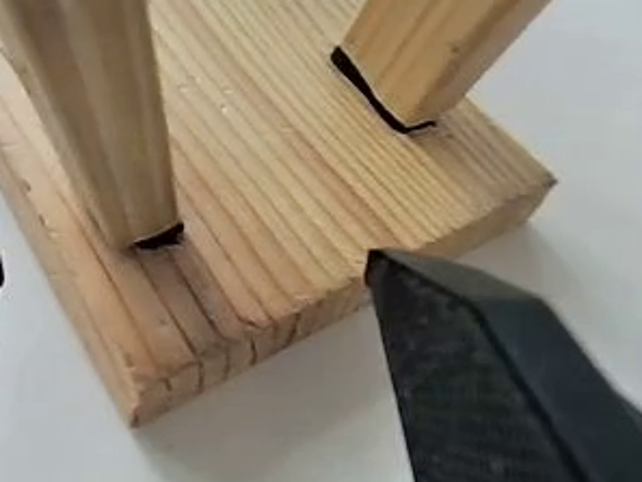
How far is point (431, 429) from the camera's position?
8.6 centimetres

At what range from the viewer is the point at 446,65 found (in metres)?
0.170

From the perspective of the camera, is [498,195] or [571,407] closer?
[571,407]

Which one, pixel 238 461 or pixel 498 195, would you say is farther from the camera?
pixel 498 195

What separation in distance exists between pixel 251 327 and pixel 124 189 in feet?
0.140

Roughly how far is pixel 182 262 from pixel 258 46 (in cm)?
8.3

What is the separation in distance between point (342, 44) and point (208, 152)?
5.6 centimetres

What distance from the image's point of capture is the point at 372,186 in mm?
179

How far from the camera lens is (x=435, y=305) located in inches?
3.31

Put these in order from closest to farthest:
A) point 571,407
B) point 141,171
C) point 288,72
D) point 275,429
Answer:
point 571,407
point 141,171
point 275,429
point 288,72

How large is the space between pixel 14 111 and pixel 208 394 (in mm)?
92

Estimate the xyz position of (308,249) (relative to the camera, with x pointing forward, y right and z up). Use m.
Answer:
(0.162, -0.003, -0.002)

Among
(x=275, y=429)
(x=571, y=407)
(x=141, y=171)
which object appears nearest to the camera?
(x=571, y=407)

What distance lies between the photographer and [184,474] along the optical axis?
14.4 centimetres

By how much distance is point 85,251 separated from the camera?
0.147 metres

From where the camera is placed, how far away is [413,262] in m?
0.096

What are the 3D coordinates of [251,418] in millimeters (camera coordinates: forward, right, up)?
(156, -17, -42)

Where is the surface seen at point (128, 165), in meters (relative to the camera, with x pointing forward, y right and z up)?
(0.121, -0.037, 0.015)

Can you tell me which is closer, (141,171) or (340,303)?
(141,171)

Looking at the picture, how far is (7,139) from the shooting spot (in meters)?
0.161

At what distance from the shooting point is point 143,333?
139 millimetres

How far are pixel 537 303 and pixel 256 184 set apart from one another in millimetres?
104

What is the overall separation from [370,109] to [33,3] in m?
0.125
